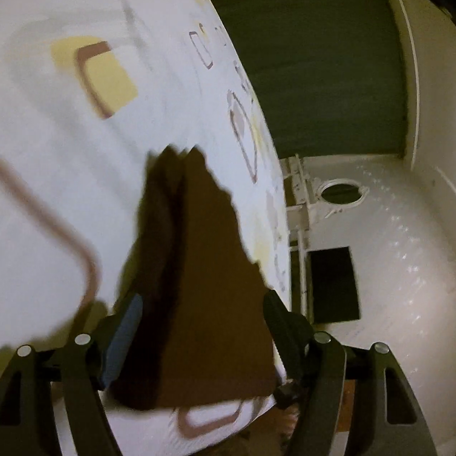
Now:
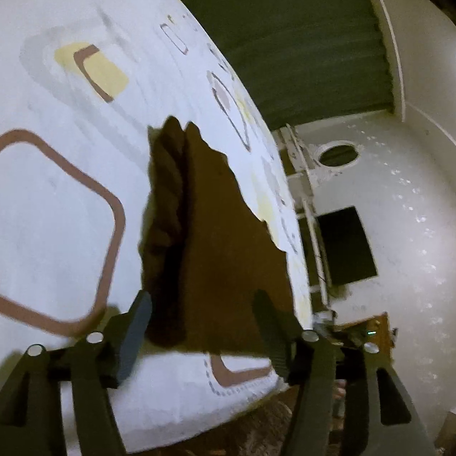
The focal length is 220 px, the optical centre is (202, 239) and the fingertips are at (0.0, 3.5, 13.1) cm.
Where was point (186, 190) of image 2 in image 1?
[178, 241]
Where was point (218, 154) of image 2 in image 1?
[223, 188]
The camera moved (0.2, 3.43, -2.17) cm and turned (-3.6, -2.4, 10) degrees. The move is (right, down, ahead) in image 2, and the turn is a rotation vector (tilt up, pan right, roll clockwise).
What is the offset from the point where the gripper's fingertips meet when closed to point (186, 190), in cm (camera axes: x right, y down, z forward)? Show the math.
In image 1: (178, 241)
Lens distortion: small
Corrected for the turn = (178, 241) rotated by (3.6, 2.4, -10) degrees = (187, 231)
Parallax in y = 231 − 190 = 41 px
Pixels from centre = 231 − 239 = -8 px
Depth = (focal length × move down − pixels from centre × move ahead) / parallax = (220 × 3.43 − (-8) × (-2.17)) / 41 = (754.6 − 17.36) / 41 = 737.24 / 41 = 18.0 cm
Right of the camera = (x − centre x) × depth / focal length = (186 − 202) × 18.0 / 220 = -1.3 cm
Down from the camera = (y − centre y) × depth / focal length = (190 − 239) × 18.0 / 220 = -4.0 cm
From the fingertips = (right, down, depth) − fingertips = (-1.3, -4.0, 18.0) − (0.0, 3.5, 13.1) = (-1.3, -7.5, 4.9) cm
Between the fingers? no
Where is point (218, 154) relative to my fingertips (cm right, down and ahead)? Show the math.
In image 1: (223, 188)
Lens distortion: too large to triangulate
Depth by eye ≈ 28.2 cm
Right of the camera ≈ 2.2 cm
Down from the camera ≈ -11.5 cm
From the fingertips = (right, down, depth) − fingertips = (2.2, -11.5, 28.2) − (0.0, 3.5, 13.1) = (2.2, -15.0, 15.1) cm
Between the fingers? no
